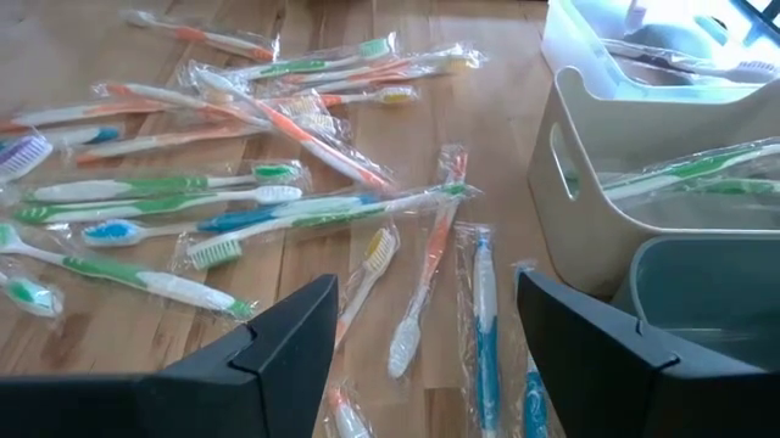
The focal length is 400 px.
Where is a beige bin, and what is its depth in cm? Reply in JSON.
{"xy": [611, 135], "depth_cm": 30.6}
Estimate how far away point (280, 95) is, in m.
0.33
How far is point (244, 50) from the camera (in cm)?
38.7
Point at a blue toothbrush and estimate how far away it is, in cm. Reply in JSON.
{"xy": [117, 231], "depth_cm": 24.1}
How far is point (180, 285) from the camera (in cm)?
23.0
